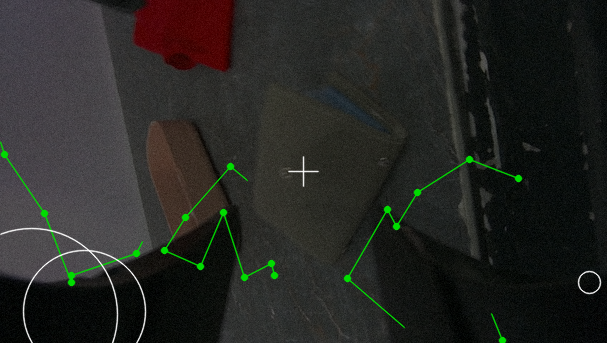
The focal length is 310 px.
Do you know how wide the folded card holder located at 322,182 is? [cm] 8.3 centimeters
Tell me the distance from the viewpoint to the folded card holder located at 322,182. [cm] 18.9 centimeters
